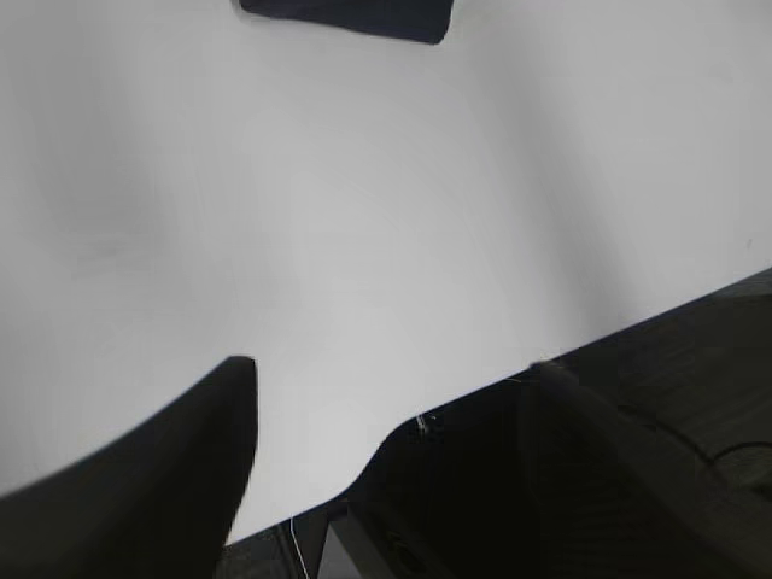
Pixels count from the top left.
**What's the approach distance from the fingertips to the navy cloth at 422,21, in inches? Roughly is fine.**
That'd be 12 in.

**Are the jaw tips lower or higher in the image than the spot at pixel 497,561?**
In the image, the jaw tips appear higher than the spot at pixel 497,561.

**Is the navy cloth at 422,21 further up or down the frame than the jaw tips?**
In the frame, the navy cloth at 422,21 appears further up.

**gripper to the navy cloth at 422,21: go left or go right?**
Right.

